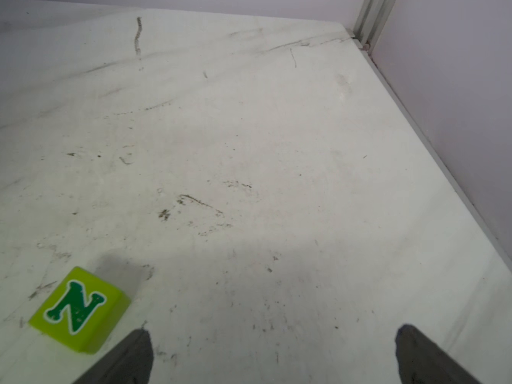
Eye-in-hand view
(1) What is the remaining forward travel for the fingers to reach the block?
Solution: 26 mm
(2) Need the left-right offset of the block wrt the fingertips.
Solution: 93 mm to the left
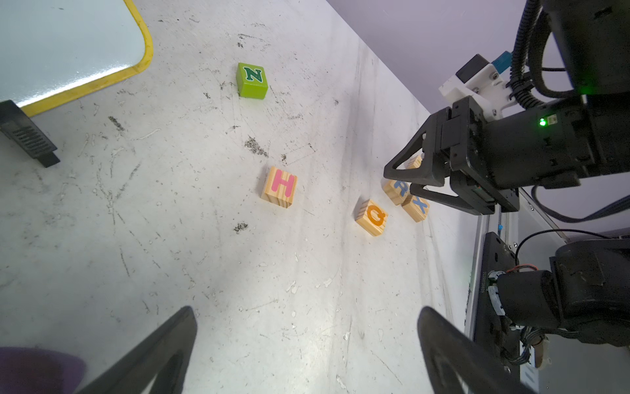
(3) What is the remaining forward travel for the fingers to reach the block at (x=250, y=74)?
Solution: 212 mm
(4) Need the left-right offset of the block at (x=250, y=74) wrt the fingertips.
Solution: 66 mm to the left
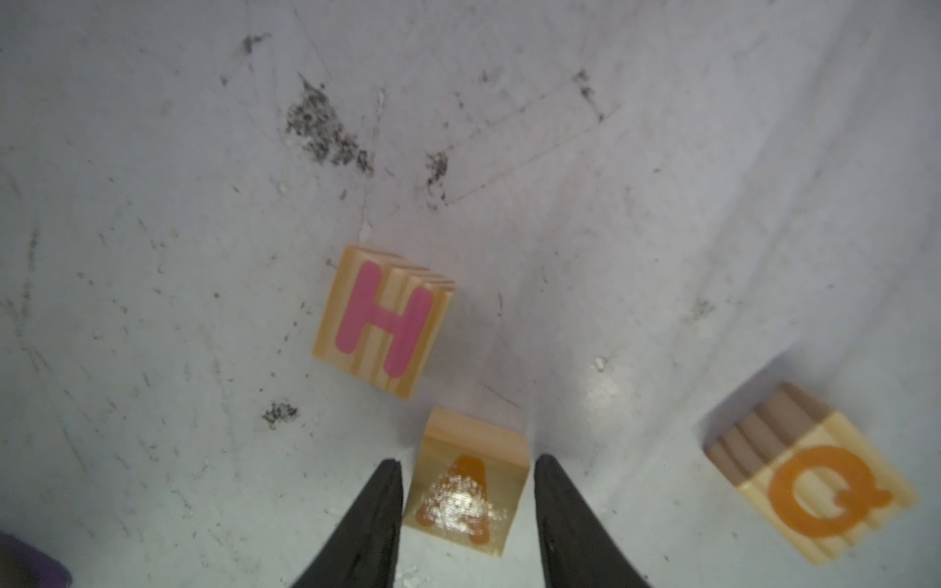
(5) Need the left-right offset of the orange letter at (x=844, y=462) wrt the fingertips.
Solution: 90 mm to the right
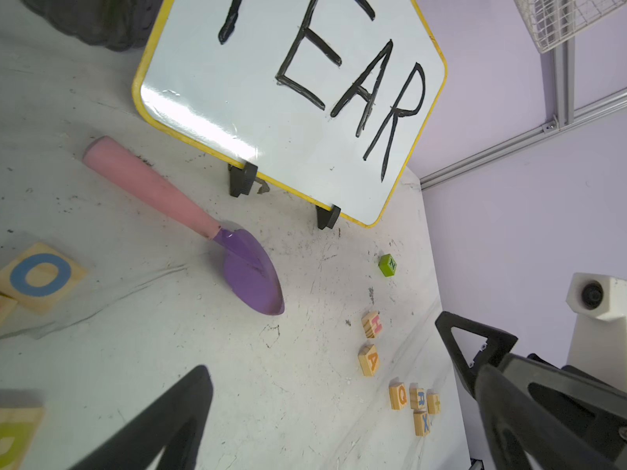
(6) Need the left-right offset of the block at (x=41, y=276) wrt the fingertips.
Solution: 182 mm to the left
